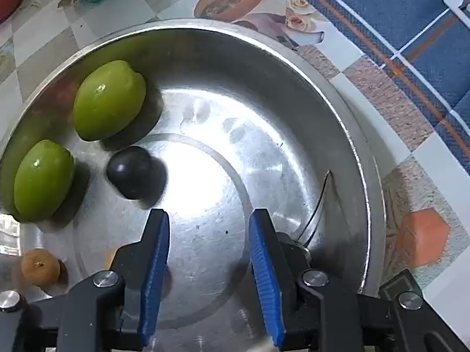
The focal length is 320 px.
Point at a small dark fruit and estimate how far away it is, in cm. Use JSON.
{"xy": [129, 169], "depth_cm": 16.7}
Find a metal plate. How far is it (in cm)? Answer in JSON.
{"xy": [244, 127], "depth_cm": 17.7}
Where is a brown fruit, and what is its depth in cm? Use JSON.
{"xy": [39, 267], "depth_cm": 16.5}
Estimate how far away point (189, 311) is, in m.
0.153
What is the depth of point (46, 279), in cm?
16.5
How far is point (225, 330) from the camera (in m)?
0.144
